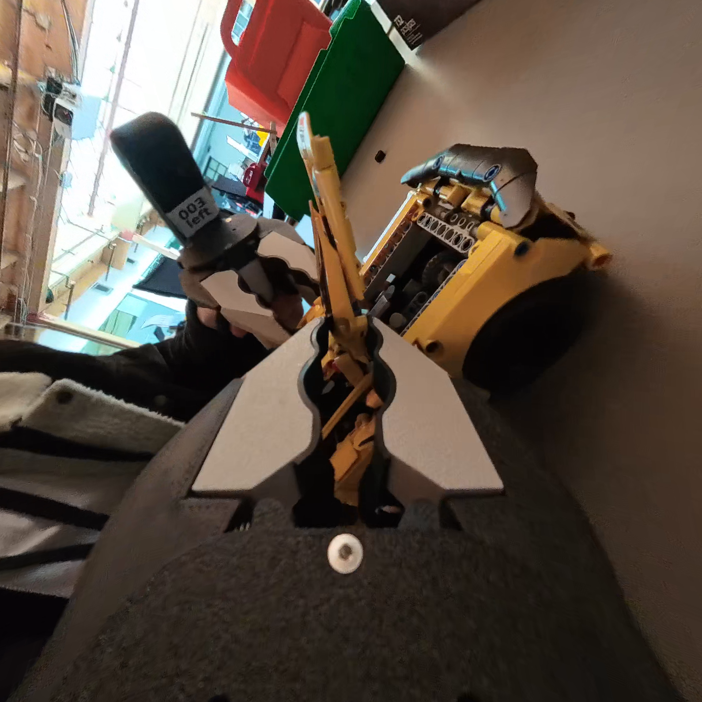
Operator: Find the distance between point 562,290 and the camera. (Unit: centimetres) Leave out the unit.
Robot: 11.4
Operator: Tell me the distance from the camera to point 642,665. (Unit: centimetres) Leave out the unit.
Robot: 4.1
Operator: Next: point 162,29 or point 272,184, which is closer to the camera?
Robot: point 272,184
Operator: So how far away from us is point 547,468 in this picture, in centimetres? Leave out the unit.
Robot: 6.7
Operator: Please report the distance between the lens and point 107,15. (Unit: centimetres) Leave out the unit.
Robot: 387.2
Operator: Can you tell how far point 215,470 is from the camera, in centimetres? Leave out the unit.
Robot: 6.7
